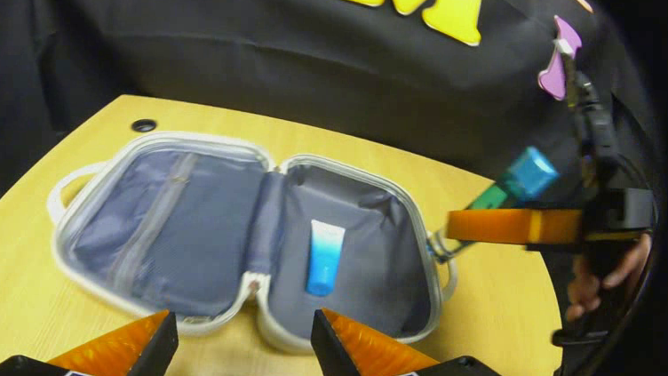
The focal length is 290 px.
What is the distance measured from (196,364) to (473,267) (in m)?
0.432

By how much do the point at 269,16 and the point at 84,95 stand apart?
18.89 inches

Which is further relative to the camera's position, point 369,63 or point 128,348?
point 369,63

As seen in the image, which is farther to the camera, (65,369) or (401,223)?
(401,223)

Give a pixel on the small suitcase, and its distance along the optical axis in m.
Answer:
[184, 229], 0.255 m

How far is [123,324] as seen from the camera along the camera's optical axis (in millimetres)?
177

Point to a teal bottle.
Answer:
[526, 178]

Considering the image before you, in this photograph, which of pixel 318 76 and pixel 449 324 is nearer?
pixel 449 324

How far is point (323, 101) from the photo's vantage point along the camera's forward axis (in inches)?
21.93

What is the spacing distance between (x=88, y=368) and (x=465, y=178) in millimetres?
760

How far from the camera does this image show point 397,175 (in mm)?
553

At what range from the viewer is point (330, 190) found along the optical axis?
421 mm

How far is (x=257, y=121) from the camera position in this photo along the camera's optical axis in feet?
1.799

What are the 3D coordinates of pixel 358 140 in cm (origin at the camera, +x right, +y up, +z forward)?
(5.7, 11.6, 61.3)

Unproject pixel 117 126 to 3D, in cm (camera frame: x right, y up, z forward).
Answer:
(-38.3, 13.6, 39.0)

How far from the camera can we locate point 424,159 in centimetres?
65.8

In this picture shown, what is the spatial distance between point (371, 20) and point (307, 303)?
0.528 meters

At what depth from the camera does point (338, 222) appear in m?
0.396

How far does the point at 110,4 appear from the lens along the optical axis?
0.310m
